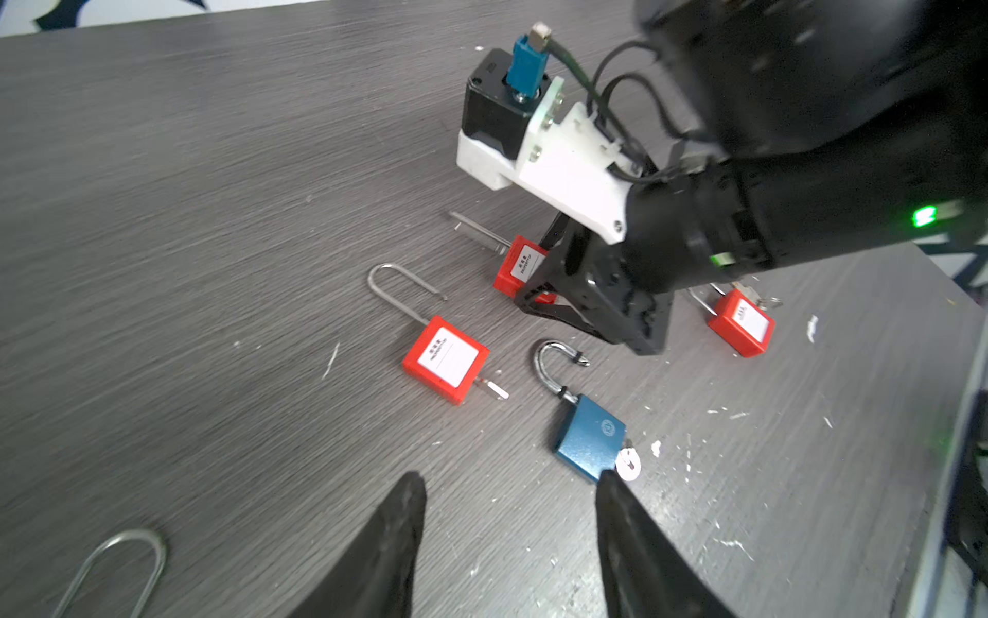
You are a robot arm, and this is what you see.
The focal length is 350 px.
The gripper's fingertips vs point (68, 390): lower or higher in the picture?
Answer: lower
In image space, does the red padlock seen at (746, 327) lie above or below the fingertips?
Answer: above
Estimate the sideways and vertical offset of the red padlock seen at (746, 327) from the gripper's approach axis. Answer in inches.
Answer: right by 8.5, down by 2.9
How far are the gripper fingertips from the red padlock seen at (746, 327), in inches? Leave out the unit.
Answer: 11.9
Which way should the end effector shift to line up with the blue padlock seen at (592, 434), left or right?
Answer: right
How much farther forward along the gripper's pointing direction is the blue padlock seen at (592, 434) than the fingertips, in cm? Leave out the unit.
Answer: 11.0
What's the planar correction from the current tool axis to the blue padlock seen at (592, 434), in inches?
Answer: right by 2.4, down by 3.9
